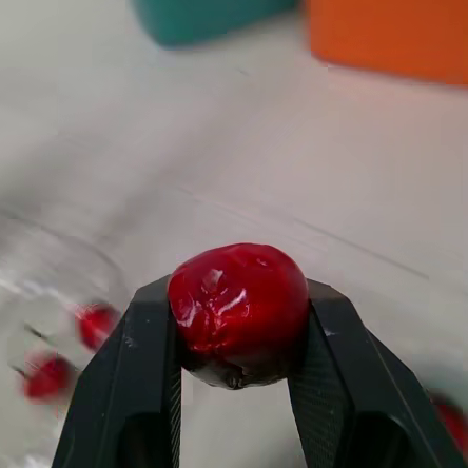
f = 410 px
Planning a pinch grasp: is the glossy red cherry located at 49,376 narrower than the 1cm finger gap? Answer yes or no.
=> No
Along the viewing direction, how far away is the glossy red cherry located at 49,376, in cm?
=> 26.7cm
